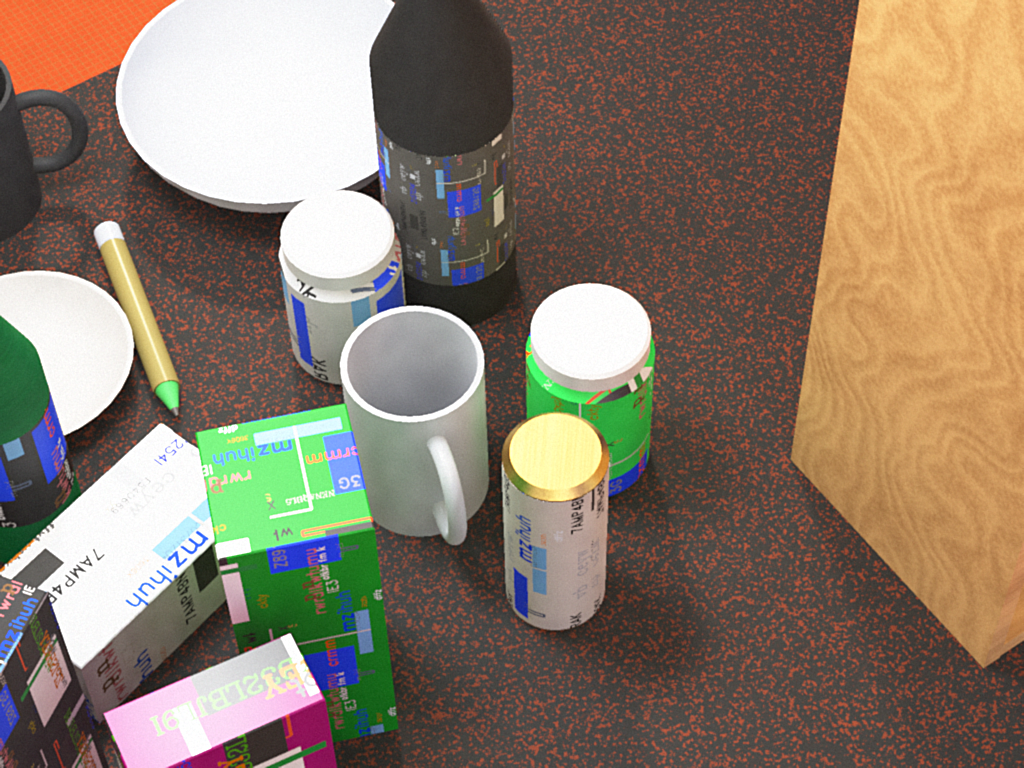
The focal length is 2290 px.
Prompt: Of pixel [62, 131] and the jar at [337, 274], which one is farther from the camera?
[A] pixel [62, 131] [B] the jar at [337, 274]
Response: A

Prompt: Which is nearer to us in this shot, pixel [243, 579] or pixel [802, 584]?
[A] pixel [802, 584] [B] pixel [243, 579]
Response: B

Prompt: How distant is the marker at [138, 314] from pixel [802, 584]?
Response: 0.4m

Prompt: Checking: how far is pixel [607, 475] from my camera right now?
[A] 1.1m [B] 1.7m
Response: A

